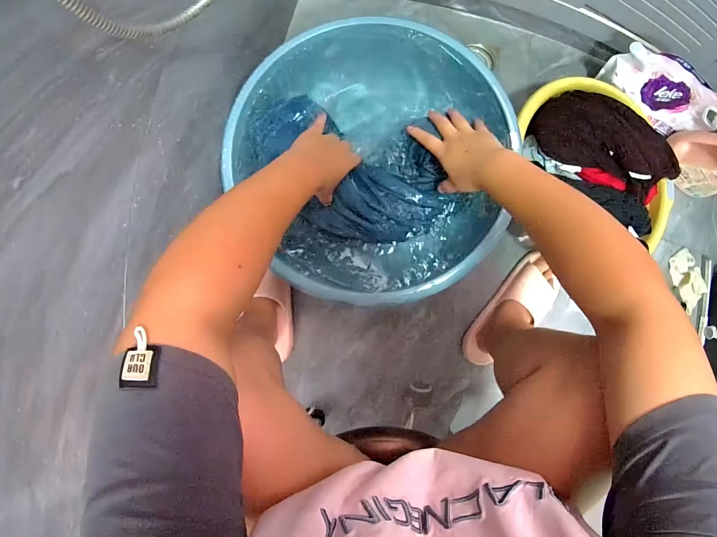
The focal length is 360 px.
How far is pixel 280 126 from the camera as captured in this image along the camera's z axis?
536 mm

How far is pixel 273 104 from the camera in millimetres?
530

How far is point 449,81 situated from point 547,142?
0.674ft

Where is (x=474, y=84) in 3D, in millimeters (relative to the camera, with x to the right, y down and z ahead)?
(181, -292, 501)

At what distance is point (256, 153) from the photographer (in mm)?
534

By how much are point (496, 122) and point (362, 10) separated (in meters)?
0.431

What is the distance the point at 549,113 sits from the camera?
1.758 ft

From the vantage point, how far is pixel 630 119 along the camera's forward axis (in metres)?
0.469

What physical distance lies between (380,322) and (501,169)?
1.383ft

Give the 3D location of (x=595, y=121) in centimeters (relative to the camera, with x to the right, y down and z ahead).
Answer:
(41.6, -25.9, 50.1)

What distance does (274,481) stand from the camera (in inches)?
9.06

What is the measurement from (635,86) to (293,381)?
3.159 ft

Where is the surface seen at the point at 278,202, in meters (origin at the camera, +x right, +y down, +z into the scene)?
(-0.073, -0.060, 0.322)

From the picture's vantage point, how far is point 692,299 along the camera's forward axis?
66.7 centimetres

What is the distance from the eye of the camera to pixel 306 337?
71.8 cm

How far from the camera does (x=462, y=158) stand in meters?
0.412
